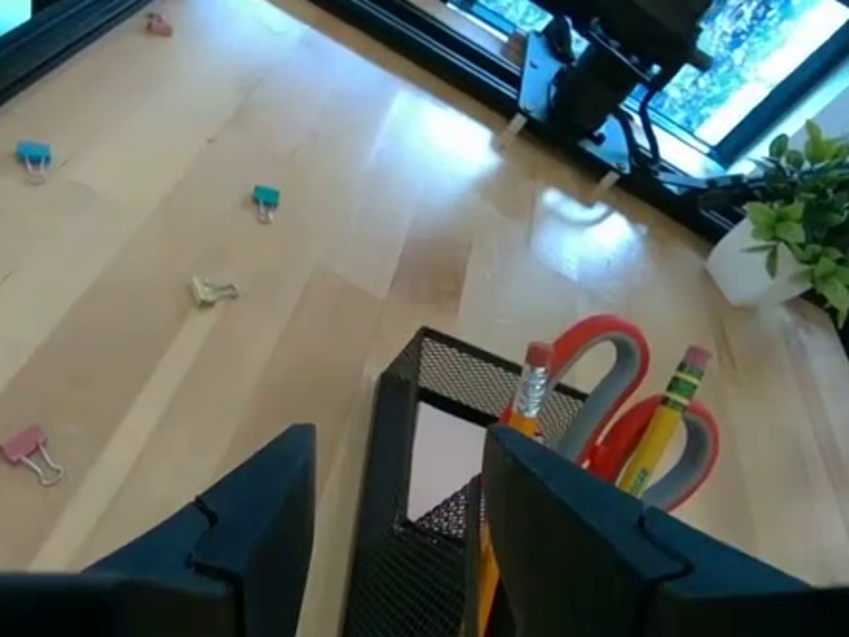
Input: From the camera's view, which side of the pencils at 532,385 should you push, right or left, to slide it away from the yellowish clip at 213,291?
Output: left
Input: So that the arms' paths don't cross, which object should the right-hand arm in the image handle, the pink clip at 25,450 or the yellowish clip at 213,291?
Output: the yellowish clip
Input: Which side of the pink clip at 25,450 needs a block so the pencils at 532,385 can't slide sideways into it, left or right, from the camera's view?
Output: right
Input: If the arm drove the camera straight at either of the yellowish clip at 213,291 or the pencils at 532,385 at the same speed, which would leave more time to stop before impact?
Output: the yellowish clip
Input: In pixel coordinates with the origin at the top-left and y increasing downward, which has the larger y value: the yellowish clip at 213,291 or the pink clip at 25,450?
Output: the pink clip
